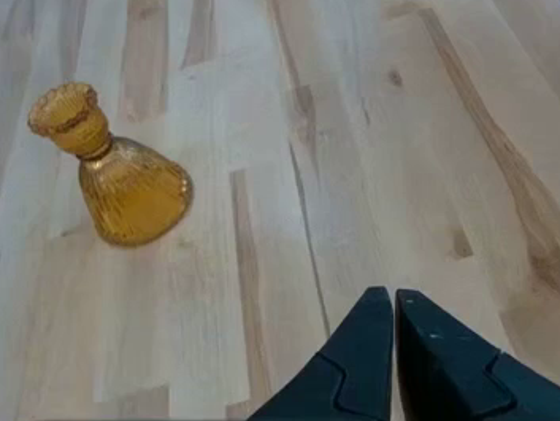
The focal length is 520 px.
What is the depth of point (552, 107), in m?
0.326
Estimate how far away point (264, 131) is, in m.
0.364
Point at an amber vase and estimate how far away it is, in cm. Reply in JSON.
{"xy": [135, 185], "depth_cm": 31.3}
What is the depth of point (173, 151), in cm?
37.0
